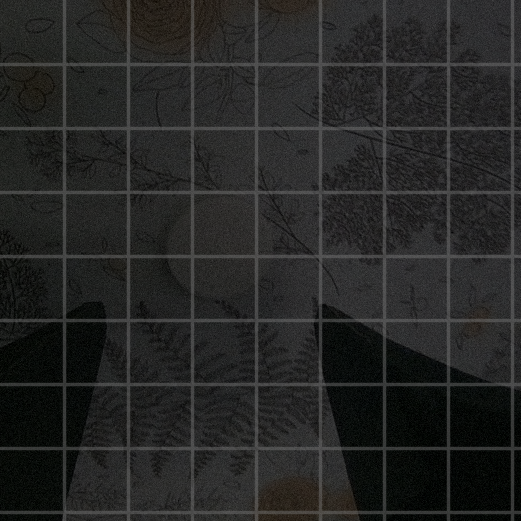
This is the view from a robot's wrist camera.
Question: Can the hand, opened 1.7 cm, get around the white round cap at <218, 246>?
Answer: No.

